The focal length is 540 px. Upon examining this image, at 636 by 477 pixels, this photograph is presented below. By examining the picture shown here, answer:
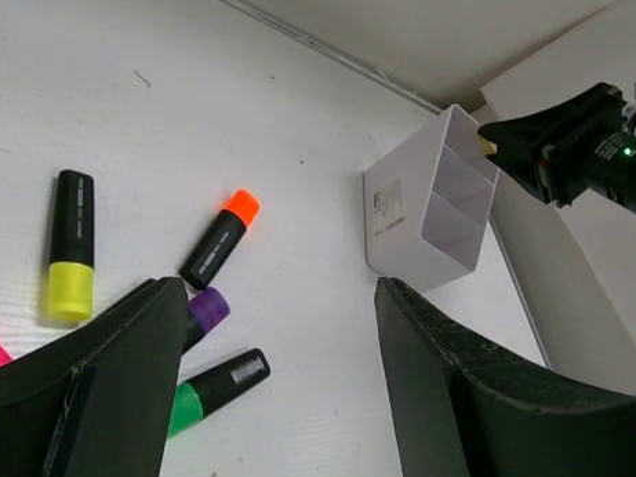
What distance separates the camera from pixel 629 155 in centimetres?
45.5

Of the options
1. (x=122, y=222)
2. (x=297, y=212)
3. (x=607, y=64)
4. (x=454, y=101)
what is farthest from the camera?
(x=454, y=101)

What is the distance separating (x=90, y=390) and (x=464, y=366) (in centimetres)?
5.7

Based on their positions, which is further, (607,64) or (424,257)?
(607,64)

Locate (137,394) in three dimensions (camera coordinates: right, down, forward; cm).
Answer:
(-3.5, 3.1, 10.5)

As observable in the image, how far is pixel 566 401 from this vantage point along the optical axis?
65 mm

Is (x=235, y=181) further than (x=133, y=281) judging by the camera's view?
Yes

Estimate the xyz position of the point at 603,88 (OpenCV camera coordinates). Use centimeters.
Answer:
(26.2, -13.7, 49.7)

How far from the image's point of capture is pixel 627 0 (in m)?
0.817

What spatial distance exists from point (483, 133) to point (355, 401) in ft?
0.973

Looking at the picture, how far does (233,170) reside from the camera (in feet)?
1.610

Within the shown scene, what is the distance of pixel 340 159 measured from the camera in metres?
0.628

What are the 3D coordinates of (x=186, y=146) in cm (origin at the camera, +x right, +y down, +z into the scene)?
(-11.3, -7.9, 46.1)

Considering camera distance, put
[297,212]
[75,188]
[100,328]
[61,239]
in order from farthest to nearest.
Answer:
[297,212]
[75,188]
[61,239]
[100,328]

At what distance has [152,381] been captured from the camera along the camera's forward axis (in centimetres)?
11.4

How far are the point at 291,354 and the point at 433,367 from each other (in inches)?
14.41

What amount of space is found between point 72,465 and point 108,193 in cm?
33.7

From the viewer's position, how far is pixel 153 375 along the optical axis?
116 millimetres

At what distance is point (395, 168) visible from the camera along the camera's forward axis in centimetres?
60.2

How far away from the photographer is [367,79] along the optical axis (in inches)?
30.55

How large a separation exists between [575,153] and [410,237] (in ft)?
0.547

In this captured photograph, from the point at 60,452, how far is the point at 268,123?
20.15 inches

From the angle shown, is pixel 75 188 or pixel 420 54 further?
pixel 420 54
